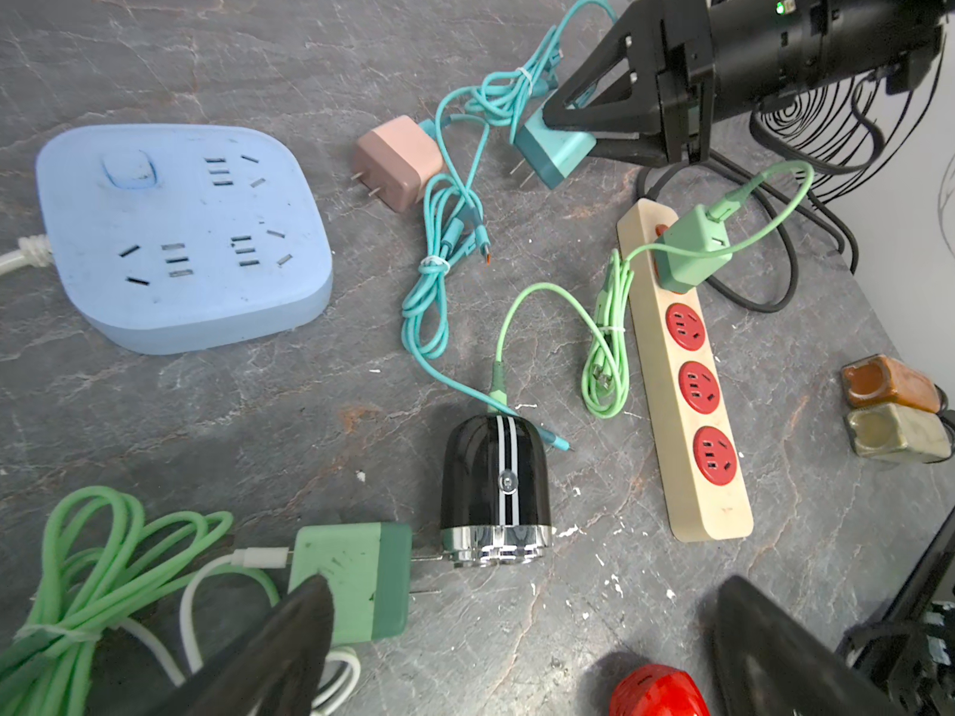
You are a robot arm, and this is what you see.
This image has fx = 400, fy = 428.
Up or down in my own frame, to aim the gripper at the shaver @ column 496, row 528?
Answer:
You'd move down.
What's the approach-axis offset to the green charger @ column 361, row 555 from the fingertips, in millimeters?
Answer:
I'd say 51 millimeters.
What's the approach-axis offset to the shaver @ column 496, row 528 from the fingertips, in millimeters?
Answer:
I'd say 71 millimeters.
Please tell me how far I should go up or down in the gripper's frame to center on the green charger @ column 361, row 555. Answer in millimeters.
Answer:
Go 53 millimeters down.
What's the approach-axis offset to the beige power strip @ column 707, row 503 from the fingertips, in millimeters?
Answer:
I'd say 125 millimeters.
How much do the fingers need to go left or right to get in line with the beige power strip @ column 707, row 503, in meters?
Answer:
It comes to 0.114 meters to the right.
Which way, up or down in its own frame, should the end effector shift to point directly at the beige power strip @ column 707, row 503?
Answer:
The gripper should go down.
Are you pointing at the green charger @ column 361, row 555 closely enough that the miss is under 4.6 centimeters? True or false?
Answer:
false
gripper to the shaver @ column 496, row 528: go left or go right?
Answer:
That's left.
